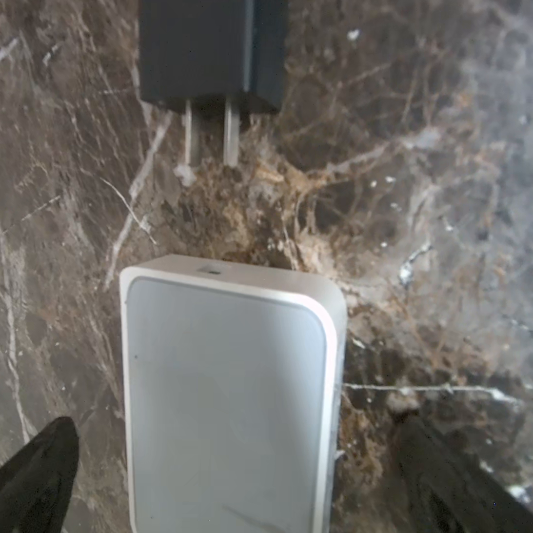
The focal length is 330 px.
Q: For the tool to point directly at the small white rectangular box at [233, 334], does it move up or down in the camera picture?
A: up
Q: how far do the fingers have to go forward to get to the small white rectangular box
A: 0.4 inches
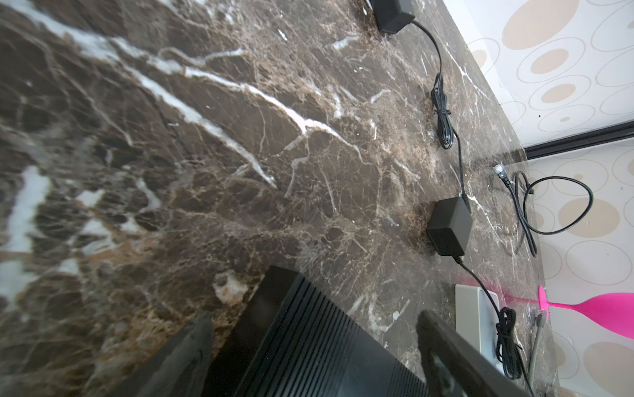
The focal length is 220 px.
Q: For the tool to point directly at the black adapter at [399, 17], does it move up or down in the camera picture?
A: up
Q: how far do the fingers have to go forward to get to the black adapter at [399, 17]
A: 8.1 inches
